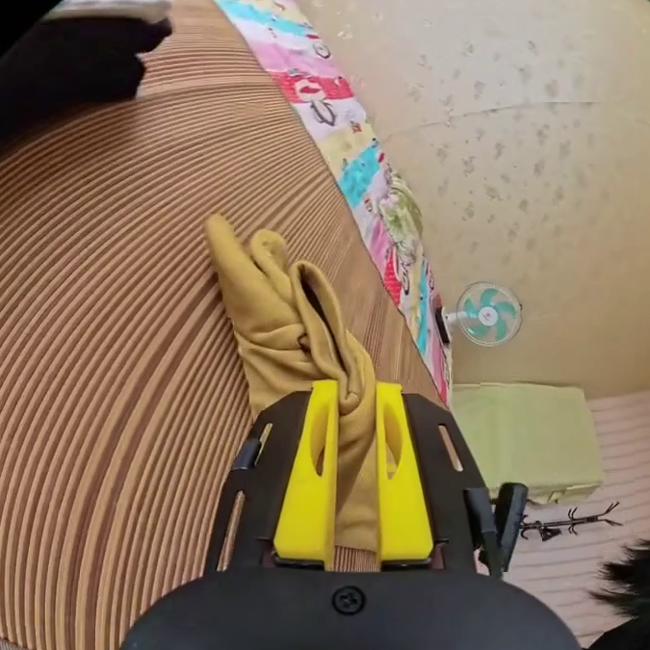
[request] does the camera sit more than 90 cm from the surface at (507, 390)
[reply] Yep.
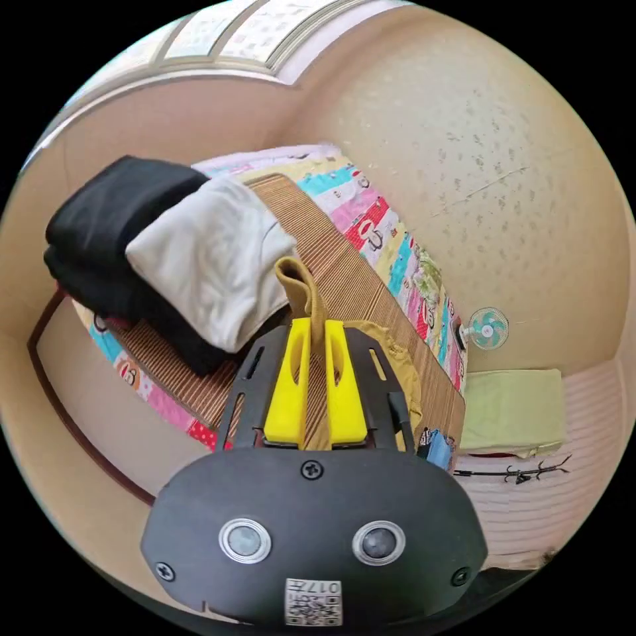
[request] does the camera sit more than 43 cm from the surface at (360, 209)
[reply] Yep.
